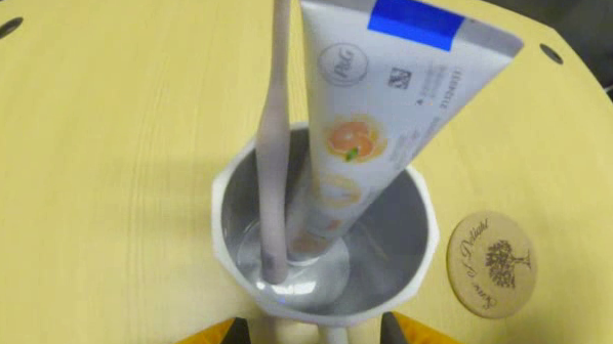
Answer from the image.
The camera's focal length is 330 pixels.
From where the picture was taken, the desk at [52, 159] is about 8.5 inches away.
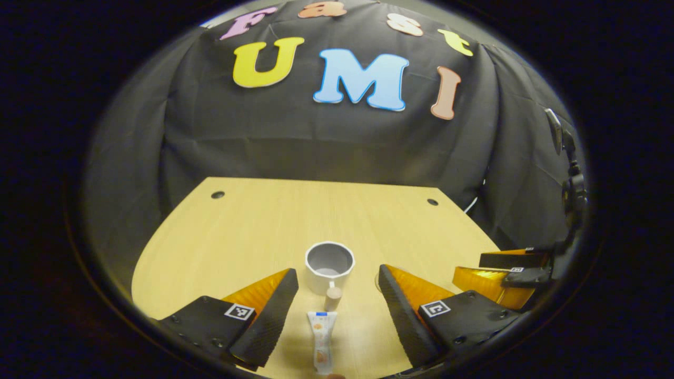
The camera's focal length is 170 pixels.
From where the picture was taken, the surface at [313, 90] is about 21.8 inches away.
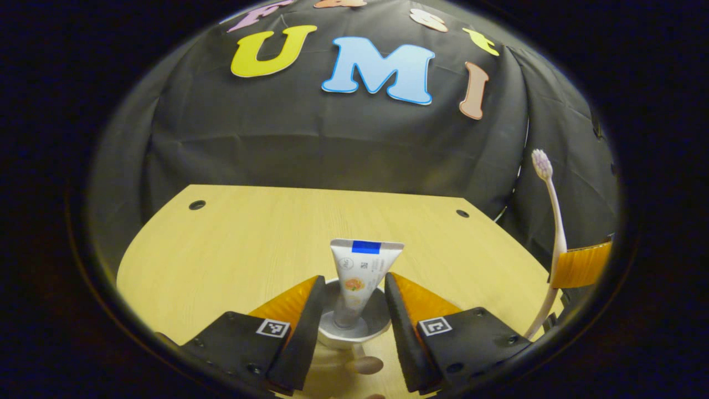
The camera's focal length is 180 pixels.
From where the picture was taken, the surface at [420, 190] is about 27.1 inches away.
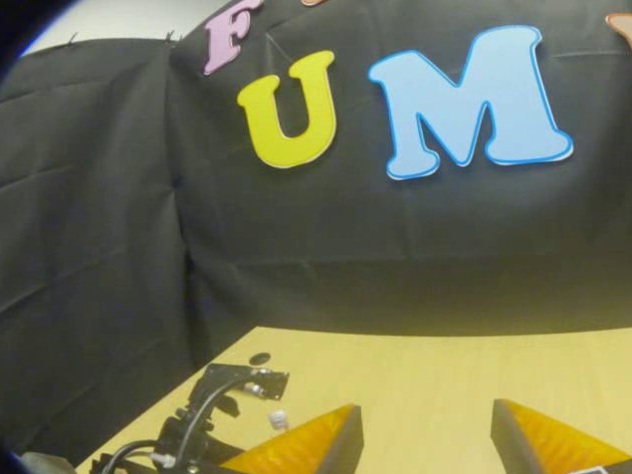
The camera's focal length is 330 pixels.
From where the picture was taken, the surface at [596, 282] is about 15.4 inches away.
